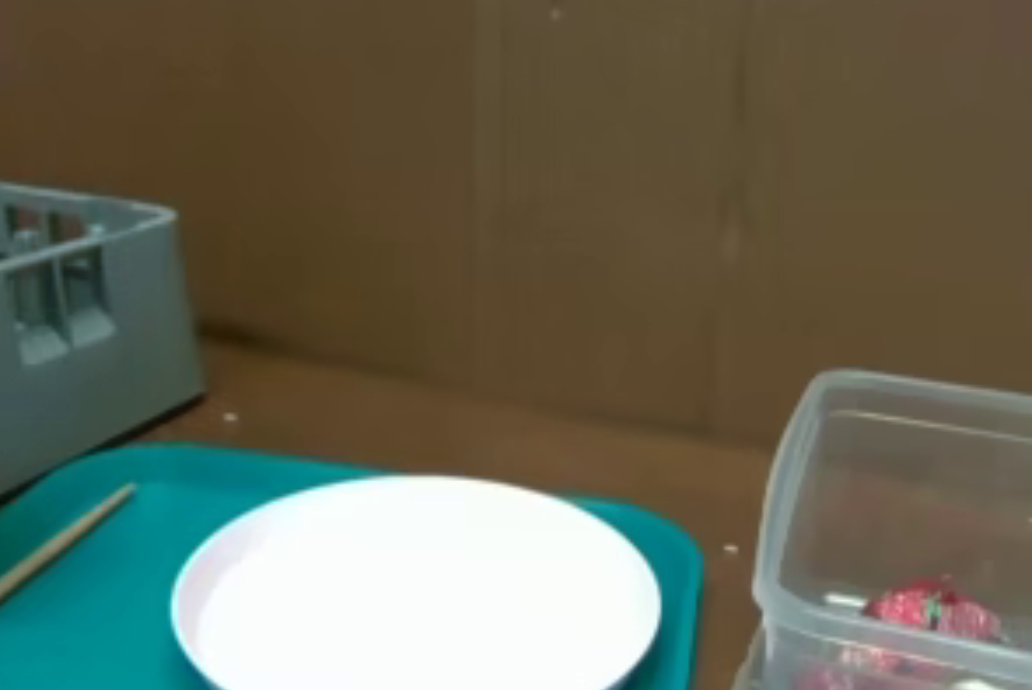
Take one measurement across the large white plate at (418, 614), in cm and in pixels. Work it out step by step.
Physical size ≈ 18.1 cm
Opposite edges: (177, 593), (650, 641)
Size in the image = √((650 - 177)² + (641 - 593)²) = 475 px
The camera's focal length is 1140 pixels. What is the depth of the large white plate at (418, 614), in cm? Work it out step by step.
Depth = focal length · physical size / size in the image = 1140 · 18.1 / 475 = 43.4 cm
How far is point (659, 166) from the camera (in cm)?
59.8
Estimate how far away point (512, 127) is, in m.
0.617
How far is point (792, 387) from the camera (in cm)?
62.0
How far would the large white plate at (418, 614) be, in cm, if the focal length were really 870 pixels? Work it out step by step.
Depth = focal length · physical size / size in the image = 870 · 18.1 / 475 = 33.2 cm
